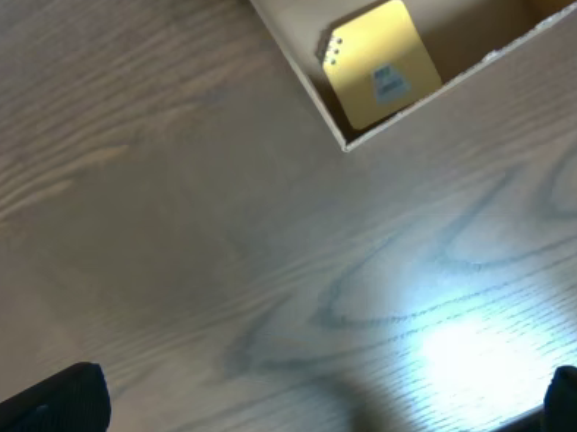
### Once the photo is flipped top to bottom, which side of the frame holds the yellow spiral notebook, left or right?
[A] right
[B] left
[A] right

### After mirroring the image left-to-right, is the yellow spiral notebook on the right or left side?
[A] right
[B] left
[B] left

### Which side of the frame should the arm head for if it wants to avoid the box @ <485, 2>: right or left?
[A] left
[B] right
[A] left

### Imagine wiping the image blank with a sideways stroke beginning at the right border. Does the box @ <485, 2> vanish ahead of the centre point?
[A] no
[B] yes
[B] yes

